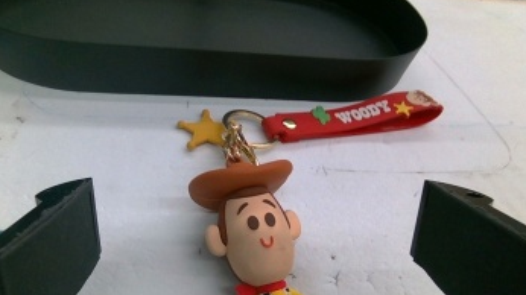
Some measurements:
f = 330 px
How wide does the hand have to open to take the red rubber strap at [397, 110]? A rough figure will do. Write numbers in words.

two centimetres

